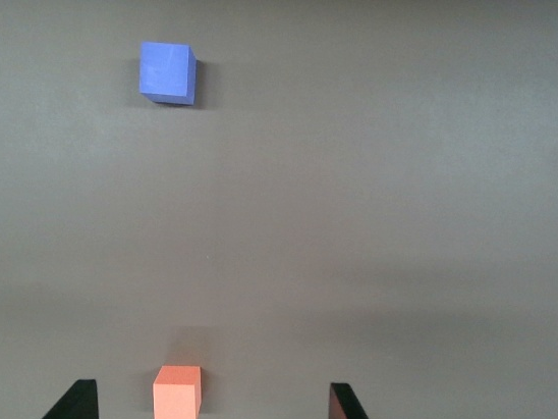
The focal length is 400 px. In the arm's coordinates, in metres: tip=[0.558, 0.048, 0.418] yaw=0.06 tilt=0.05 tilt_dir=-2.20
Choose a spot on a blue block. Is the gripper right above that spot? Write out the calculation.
Blue block: at (166, 81)
Spot straight below the gripper: (241, 243)
Gap right in the image ≈ -0.087 m
Gap up in the image ≈ 0.213 m
Image right, in the arm's axes = (cos(yaw), sin(yaw)) = (cos(0.06), sin(0.06)) = (0.998, 0.060)
Image up, in the arm's axes = (-sin(yaw), cos(yaw)) = (-0.060, 0.998)
Move = gap right · image right + gap up · image up = -0.087 · (0.998, 0.060) + 0.213 · (-0.060, 0.998) = (-0.100, 0.207) m
New position = tip + move = (0.558, 0.048) + (-0.100, 0.207) = (0.458, 0.255) m
Length of the move = √((-0.100)² + 0.207²) = 0.230 m
Lined up (within 0.02 m)? 0.230 ≥ 0.02, so no
